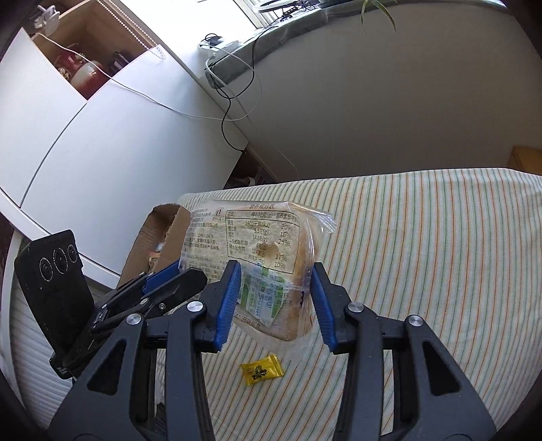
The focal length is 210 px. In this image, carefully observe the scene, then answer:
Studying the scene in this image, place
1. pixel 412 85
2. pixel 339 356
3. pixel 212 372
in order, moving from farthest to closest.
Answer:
pixel 412 85
pixel 212 372
pixel 339 356

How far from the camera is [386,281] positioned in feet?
0.564

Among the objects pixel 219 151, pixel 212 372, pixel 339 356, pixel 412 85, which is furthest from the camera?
pixel 219 151

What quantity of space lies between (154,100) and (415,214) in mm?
651

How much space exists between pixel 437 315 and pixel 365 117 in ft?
1.633

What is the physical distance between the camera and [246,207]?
13.1 centimetres

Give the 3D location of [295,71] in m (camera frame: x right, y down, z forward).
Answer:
(0.059, -0.359, 0.435)

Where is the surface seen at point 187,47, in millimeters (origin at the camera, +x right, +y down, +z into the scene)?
(-291, -568, 497)

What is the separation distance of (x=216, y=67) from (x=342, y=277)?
0.618 meters

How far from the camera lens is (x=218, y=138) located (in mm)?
660

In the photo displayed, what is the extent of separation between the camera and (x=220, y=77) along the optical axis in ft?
1.669

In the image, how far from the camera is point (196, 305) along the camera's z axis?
0.075 meters

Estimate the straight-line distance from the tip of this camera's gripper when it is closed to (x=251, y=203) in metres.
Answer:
0.046

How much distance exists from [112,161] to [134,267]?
0.877 ft

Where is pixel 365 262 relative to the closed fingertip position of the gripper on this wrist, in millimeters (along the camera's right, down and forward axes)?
(94, 12, 66)

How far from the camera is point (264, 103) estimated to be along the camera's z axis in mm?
548

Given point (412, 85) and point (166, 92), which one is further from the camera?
point (166, 92)

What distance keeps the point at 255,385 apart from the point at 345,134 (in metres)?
0.601

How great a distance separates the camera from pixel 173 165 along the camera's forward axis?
0.539 meters

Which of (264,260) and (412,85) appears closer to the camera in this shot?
(264,260)

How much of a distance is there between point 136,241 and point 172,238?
0.575 ft

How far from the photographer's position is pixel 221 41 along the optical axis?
19.38 inches

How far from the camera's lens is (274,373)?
173 mm

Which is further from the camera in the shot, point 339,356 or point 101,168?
point 101,168

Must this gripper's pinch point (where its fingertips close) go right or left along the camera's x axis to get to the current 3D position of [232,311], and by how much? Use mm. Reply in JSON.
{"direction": "left", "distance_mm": 20}

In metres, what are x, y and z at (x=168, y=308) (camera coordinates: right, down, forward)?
(-0.069, 0.062, 0.117)

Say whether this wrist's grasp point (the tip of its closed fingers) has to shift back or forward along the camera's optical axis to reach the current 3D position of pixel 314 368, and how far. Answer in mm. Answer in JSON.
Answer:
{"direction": "forward", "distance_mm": 32}
